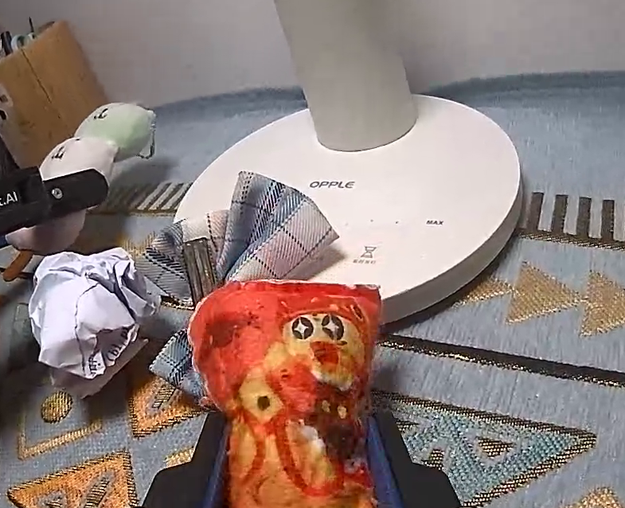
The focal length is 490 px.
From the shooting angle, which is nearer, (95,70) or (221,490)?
(221,490)

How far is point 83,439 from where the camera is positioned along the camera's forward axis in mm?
170

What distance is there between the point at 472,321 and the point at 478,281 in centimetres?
1.8

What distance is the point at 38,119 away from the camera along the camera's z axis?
337 mm

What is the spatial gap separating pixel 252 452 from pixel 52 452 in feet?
0.395

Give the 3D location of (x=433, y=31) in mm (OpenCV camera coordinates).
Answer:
(69, -128, 255)

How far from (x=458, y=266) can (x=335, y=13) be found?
0.411ft

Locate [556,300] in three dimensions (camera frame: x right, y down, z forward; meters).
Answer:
(0.084, 0.015, 0.155)

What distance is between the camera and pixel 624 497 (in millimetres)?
100

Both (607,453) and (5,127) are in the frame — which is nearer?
(607,453)

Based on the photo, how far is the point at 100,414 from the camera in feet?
0.577

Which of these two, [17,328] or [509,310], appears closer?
[509,310]

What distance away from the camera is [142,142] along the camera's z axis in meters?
0.280

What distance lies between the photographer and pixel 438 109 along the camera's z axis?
0.782ft

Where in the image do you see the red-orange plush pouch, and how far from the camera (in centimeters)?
[297,429], 10.3 centimeters

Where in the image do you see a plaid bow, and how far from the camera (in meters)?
(256,231), 0.167 meters

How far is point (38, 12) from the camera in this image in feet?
1.135

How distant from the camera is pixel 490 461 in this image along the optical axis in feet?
0.401

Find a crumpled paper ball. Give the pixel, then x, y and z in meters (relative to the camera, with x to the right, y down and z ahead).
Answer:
(90, 317), at (-0.076, 0.021, 0.156)
